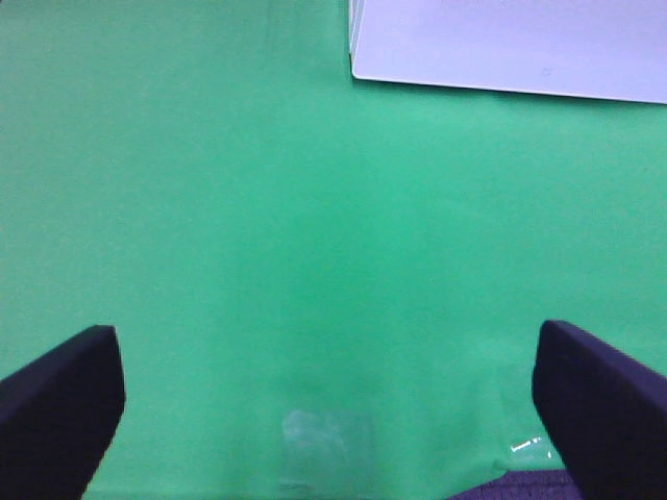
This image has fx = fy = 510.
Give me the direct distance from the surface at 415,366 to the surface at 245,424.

114 millimetres

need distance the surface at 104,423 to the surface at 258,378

225 millimetres

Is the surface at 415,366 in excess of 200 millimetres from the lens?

yep

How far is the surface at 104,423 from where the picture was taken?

111 millimetres

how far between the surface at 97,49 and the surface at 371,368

351 millimetres

